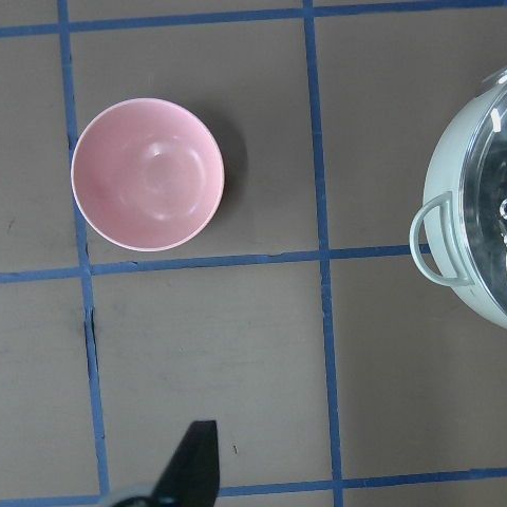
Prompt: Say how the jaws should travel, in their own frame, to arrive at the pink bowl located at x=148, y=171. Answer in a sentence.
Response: In the end effector's own frame, reaching the pink bowl takes a move of 0.187 meters to the left, 0.105 meters up and 0.331 meters forward.

